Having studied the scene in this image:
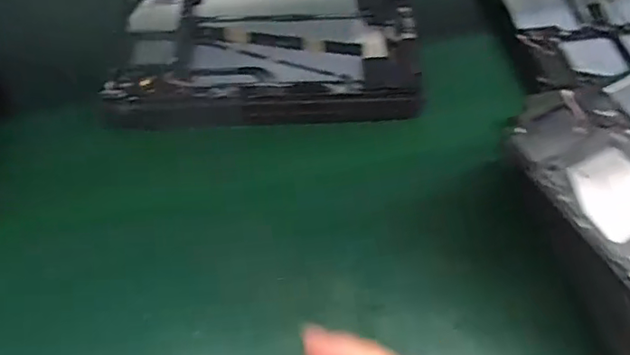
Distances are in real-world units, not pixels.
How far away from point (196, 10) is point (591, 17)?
13.24 inches

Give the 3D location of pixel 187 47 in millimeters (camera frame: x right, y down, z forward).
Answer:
(-102, -103, 448)

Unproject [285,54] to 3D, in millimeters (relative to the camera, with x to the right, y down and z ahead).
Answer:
(-24, -98, 453)

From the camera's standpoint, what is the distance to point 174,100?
0.420 m

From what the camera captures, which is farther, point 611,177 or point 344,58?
point 344,58

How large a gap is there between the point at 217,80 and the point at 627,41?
1.111ft

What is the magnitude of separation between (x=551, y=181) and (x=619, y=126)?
52 mm

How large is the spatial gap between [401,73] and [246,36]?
0.131m

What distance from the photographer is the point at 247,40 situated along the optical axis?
0.462m

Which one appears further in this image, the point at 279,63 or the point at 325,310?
the point at 279,63

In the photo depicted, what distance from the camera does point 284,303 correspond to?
363mm

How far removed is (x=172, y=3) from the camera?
1.595ft

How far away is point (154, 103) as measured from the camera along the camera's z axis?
42.1 cm

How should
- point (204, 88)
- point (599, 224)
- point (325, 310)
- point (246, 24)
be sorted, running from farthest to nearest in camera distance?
point (246, 24) → point (204, 88) → point (325, 310) → point (599, 224)

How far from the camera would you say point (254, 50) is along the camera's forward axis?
453mm

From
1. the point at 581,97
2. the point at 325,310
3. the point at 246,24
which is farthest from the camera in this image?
the point at 246,24

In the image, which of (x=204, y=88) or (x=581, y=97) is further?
(x=204, y=88)

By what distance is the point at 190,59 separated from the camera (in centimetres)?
44.0

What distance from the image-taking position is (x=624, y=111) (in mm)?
307

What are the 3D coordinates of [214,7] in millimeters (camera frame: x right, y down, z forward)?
(-87, -146, 486)

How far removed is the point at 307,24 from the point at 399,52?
0.267ft

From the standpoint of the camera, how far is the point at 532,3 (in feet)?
1.646
